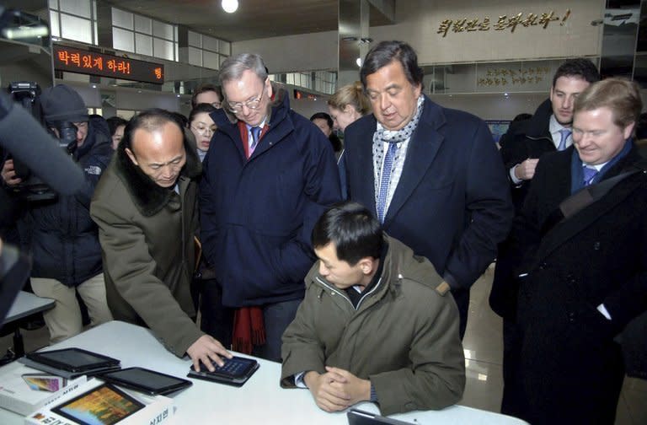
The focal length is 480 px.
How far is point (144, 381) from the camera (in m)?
1.290
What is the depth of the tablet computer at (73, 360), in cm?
141.1
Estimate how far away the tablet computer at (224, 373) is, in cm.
138.7
